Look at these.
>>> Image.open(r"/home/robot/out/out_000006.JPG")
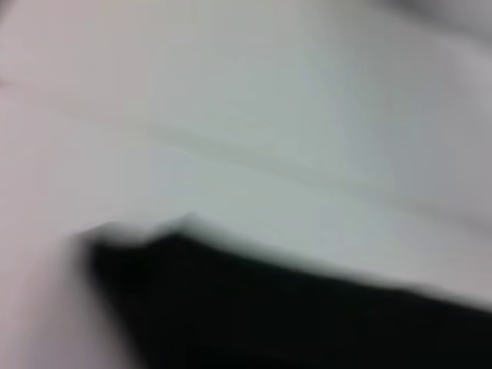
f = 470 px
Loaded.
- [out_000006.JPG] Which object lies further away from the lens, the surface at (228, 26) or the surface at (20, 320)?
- the surface at (228, 26)
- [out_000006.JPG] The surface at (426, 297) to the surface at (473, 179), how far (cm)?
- 29.9 cm
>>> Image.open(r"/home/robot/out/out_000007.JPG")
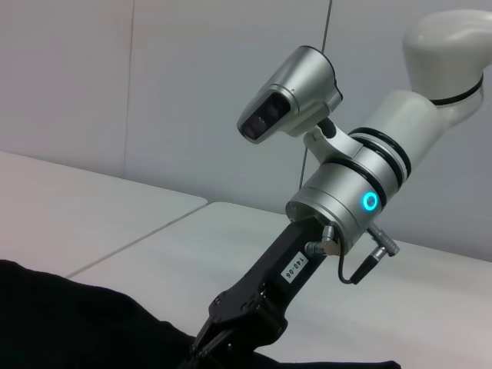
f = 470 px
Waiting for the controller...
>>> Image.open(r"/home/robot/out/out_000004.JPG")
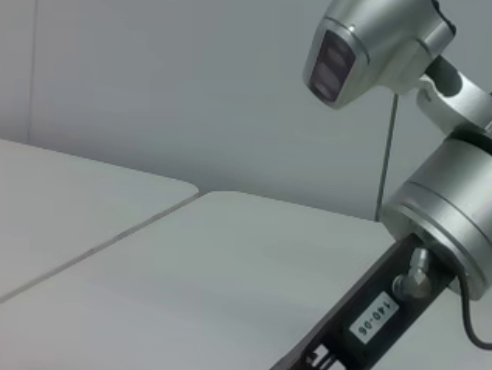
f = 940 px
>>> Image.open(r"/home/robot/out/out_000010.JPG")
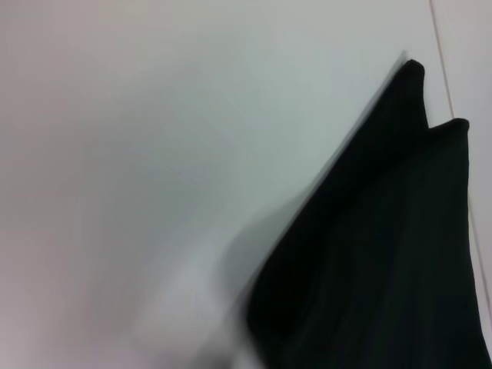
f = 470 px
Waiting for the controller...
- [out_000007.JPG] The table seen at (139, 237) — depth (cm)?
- 67.9 cm
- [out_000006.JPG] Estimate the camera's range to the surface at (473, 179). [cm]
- 65.5 cm
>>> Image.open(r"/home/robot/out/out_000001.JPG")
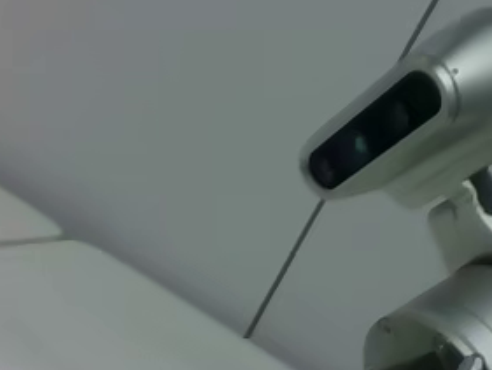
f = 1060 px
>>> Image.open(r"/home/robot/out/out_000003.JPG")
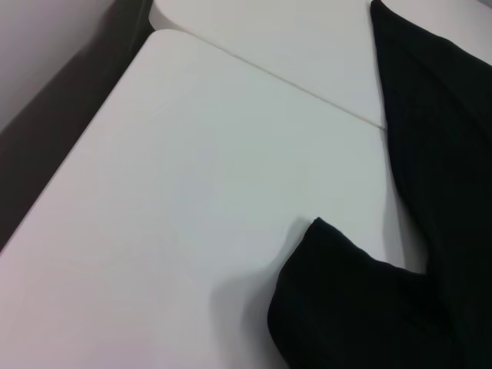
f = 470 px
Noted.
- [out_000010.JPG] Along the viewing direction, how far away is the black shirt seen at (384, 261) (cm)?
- 25.2 cm
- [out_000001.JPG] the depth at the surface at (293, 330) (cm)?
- 86.1 cm
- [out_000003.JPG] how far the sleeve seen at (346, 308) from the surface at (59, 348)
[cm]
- 14.7 cm
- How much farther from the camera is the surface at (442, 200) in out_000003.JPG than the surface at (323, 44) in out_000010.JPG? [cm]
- 13.4 cm
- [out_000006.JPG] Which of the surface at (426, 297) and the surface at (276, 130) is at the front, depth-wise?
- the surface at (426, 297)
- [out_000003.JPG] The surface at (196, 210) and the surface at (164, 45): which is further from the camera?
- the surface at (164, 45)
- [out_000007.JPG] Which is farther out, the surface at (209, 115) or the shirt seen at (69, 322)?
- the surface at (209, 115)
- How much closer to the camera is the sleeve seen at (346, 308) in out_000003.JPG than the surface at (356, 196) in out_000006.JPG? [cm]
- 22.9 cm
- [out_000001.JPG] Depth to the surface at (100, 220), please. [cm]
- 89.8 cm
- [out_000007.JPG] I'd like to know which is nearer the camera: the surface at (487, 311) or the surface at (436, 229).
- the surface at (487, 311)
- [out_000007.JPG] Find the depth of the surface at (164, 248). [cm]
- 65.2 cm
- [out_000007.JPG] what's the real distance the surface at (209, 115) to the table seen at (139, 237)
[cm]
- 33.3 cm
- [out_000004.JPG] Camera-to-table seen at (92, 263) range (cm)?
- 69.1 cm
